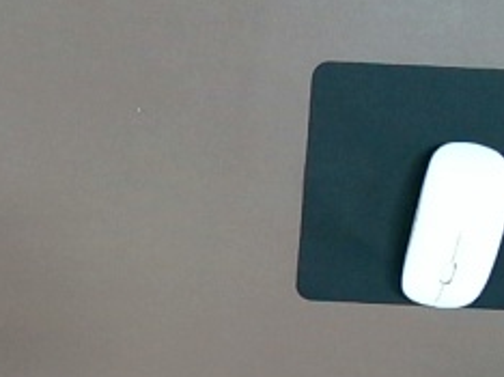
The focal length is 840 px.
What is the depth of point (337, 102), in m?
0.554
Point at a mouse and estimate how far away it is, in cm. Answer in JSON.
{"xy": [455, 222], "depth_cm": 54.6}
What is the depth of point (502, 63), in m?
0.545
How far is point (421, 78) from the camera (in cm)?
54.9
